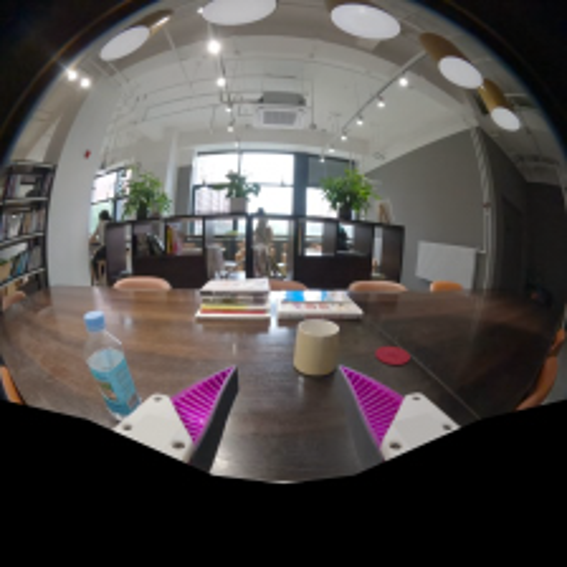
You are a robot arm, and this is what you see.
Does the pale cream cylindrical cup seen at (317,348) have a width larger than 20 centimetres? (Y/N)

N

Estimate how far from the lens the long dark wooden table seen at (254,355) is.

47.0 centimetres

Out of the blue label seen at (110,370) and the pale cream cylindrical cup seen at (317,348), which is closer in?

the blue label

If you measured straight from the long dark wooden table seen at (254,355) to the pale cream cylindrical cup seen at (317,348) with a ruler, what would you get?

15.8 centimetres

